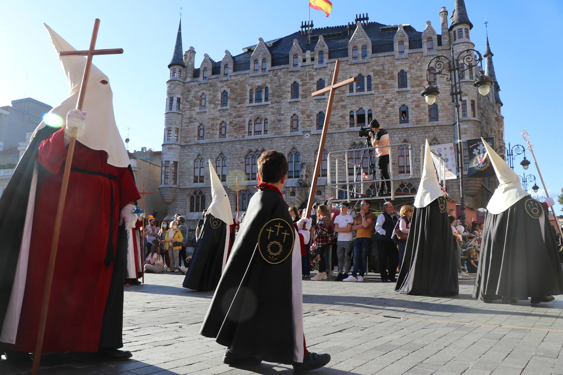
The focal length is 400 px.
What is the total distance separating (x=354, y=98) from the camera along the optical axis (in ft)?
99.7

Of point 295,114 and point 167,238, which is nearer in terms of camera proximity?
point 167,238

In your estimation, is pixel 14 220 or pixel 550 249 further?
pixel 550 249

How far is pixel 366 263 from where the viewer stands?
986 cm

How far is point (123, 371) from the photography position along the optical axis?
268 centimetres

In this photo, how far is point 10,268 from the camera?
2.78 metres

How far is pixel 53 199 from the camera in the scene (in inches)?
115

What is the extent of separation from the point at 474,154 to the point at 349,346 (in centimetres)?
1583

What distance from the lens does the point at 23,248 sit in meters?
2.80

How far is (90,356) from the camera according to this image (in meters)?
2.93

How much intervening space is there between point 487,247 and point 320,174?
25682 mm

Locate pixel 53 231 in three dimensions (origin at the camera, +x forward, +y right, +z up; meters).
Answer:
(2.81, -1.59, -0.30)

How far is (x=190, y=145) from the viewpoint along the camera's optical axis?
34.6 metres

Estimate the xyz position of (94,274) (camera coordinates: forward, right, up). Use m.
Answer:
(2.93, -1.36, -0.63)

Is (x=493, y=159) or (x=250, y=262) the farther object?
(x=493, y=159)

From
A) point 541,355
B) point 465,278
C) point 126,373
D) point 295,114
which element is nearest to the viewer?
point 126,373

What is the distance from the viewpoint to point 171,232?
1264 centimetres

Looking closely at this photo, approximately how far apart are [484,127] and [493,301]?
29.1 meters

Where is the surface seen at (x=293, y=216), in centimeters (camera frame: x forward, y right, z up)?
(1011, 29, -73)

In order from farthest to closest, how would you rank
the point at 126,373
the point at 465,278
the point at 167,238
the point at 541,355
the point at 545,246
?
the point at 167,238 → the point at 465,278 → the point at 545,246 → the point at 541,355 → the point at 126,373

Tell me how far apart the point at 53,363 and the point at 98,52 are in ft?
7.51

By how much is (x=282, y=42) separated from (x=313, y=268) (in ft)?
92.0

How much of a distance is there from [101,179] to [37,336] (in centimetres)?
117
